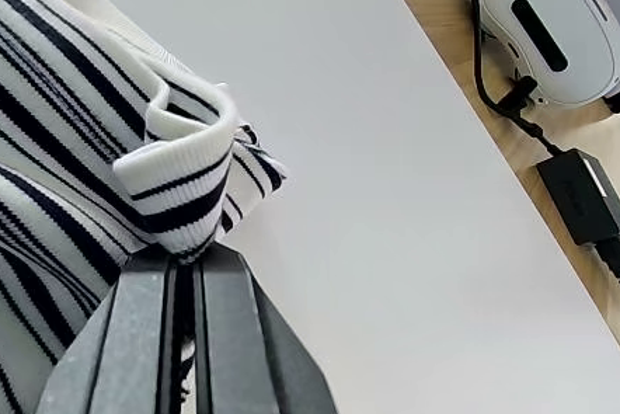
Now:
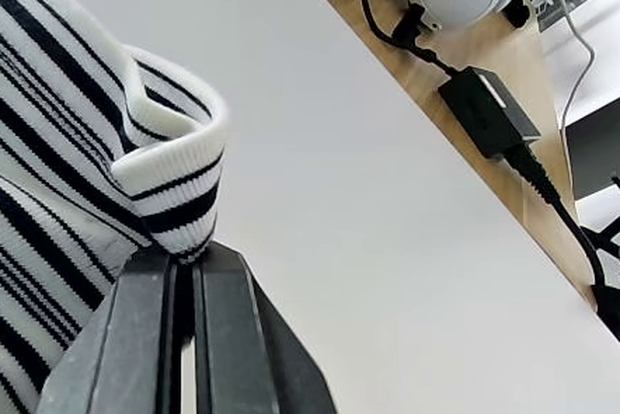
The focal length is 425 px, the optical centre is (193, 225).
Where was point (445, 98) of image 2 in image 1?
[543, 176]
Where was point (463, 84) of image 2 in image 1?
[564, 165]
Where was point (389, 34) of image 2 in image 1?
[496, 101]
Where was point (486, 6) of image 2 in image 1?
[598, 90]
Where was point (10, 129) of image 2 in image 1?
moved
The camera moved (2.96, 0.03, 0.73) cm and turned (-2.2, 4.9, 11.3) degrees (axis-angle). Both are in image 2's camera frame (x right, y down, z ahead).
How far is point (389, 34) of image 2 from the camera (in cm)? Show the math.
Match in image 1: (496, 101)
Lens distortion: small
Without the rotation = (496, 101) rotated by (2.2, -4.9, -11.3) degrees = (418, 39)
Parallax in x = 418 − 389 = 29 px
Pixels from centre = 418 − 193 = 225 px
Depth = (focal length × move right − pixels from centre × move ahead) ÷ parallax = (425 × 2.96 − 225 × 0.73) ÷ 29 = (1258 − 164.25) ÷ 29 = 1093.75 ÷ 29 = 37.7 cm
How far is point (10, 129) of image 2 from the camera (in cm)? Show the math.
Match in image 1: it moved, so can't triangulate
Depth ≈ 10.6 cm
